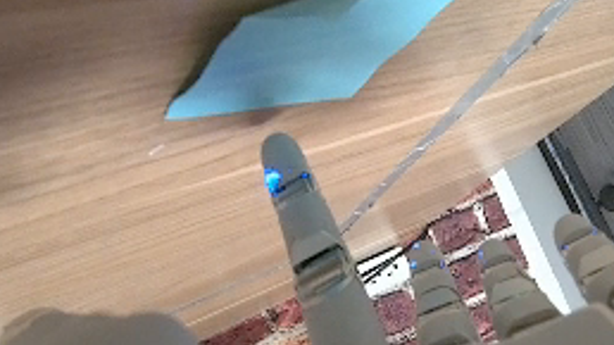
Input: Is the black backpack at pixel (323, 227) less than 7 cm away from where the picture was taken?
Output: There isn't a black backpack in this view.
